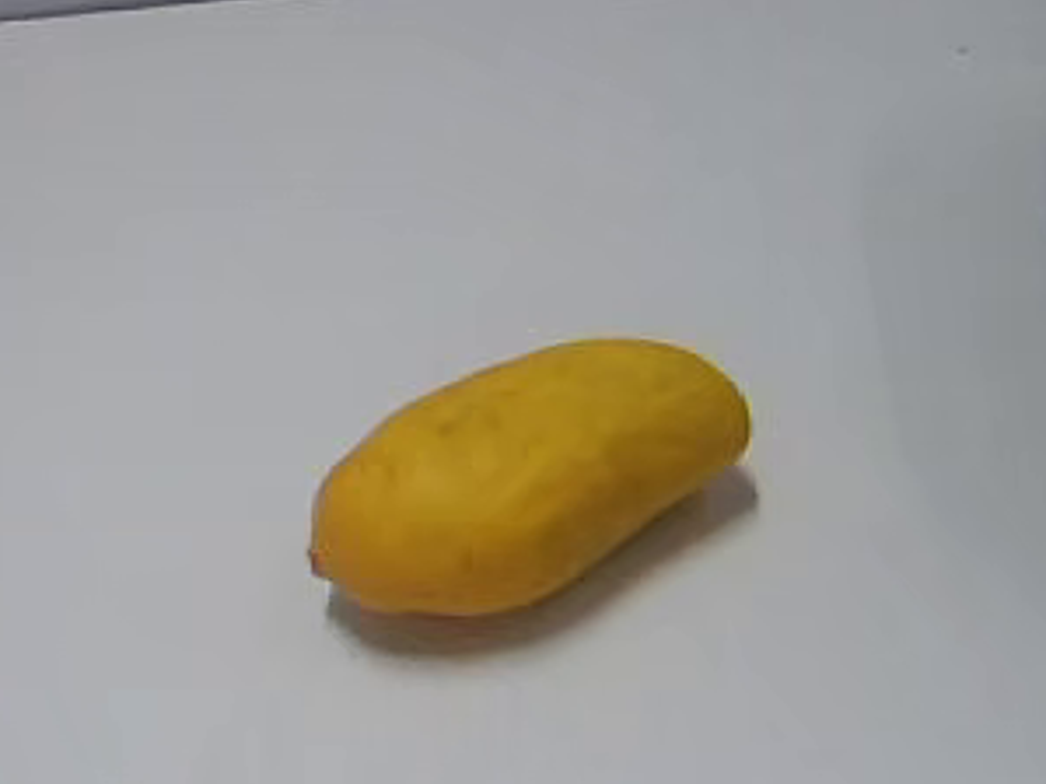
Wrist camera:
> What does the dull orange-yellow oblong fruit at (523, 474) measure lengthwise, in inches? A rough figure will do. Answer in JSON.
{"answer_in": 5}
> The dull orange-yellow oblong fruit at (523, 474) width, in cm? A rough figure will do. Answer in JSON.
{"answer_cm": 6}
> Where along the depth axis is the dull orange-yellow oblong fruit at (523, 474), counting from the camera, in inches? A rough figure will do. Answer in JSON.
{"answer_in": 18}
